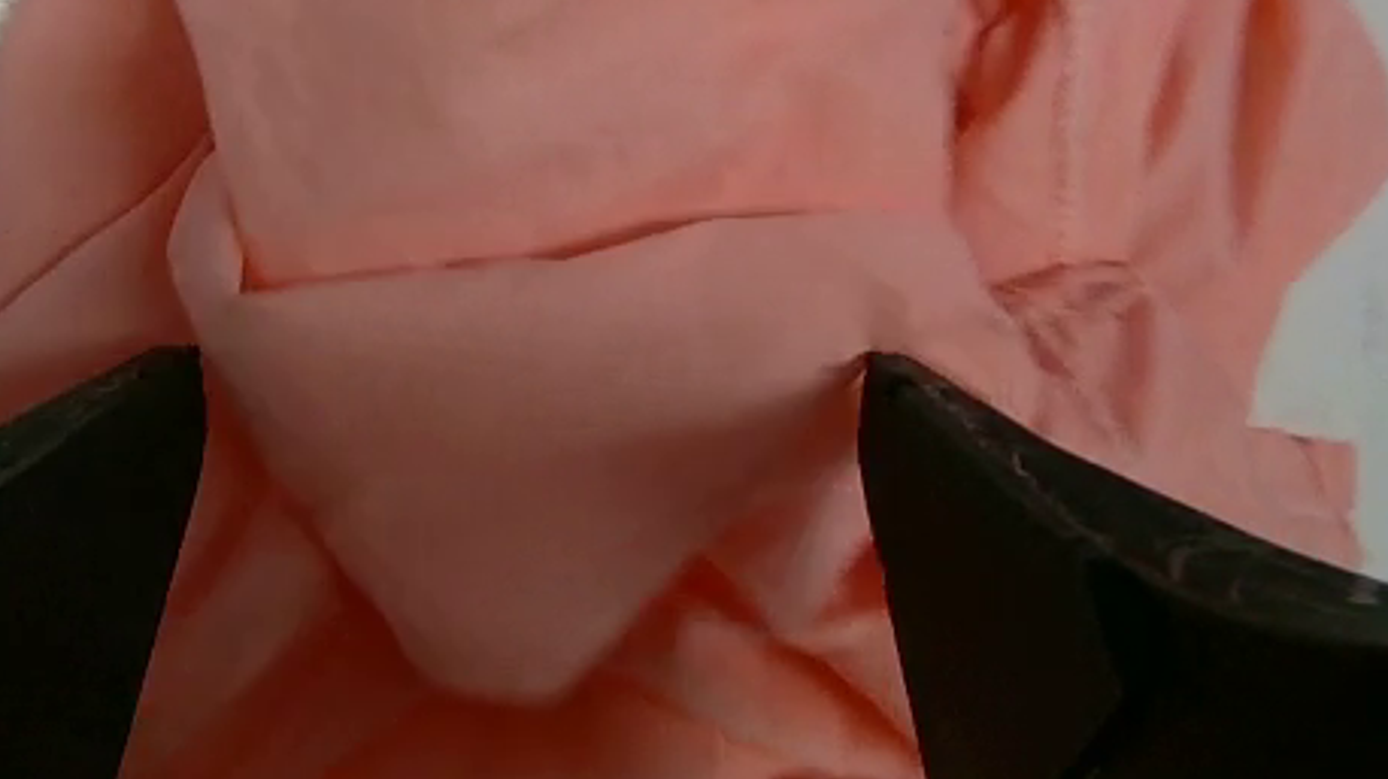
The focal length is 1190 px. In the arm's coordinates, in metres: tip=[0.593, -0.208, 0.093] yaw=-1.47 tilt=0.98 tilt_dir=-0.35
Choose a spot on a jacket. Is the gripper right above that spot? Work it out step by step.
Jacket: pixel (531, 413)
Where the gripper would land: (525, 378)
Error right in the picture ≈ -0.004 m
Error up in the picture ≈ -0.003 m
Picture right, in the arm's axes = (cos(yaw), sin(yaw)) = (cos(-1.47), sin(-1.47)) = (0.101, -0.995)
Picture up, in the arm's axes = (-sin(yaw), cos(yaw)) = (0.995, 0.101)
Move = error right × picture right + error up × picture up = -0.004 × (0.101, -0.995) + (-0.003) × (0.995, 0.101) = (-0.003, 0.004) m
Goal = tip + move = (0.593, -0.208) + (-0.003, 0.004) = (0.590, -0.204) m
Length of the move = √((-0.003)² + 0.004²) = 0.005 m
Lined up (within 0.02 m)? 0.005 < 0.02, so yes
